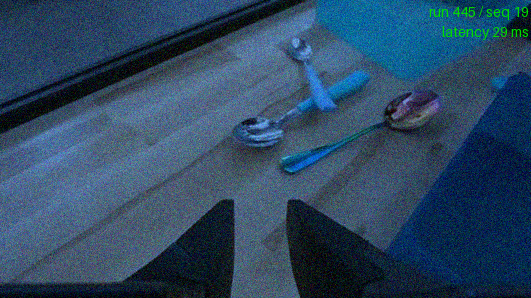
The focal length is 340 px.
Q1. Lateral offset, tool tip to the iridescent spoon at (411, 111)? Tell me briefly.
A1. Something like 0.175 m right.

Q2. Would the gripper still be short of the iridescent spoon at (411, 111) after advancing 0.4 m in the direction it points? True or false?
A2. false

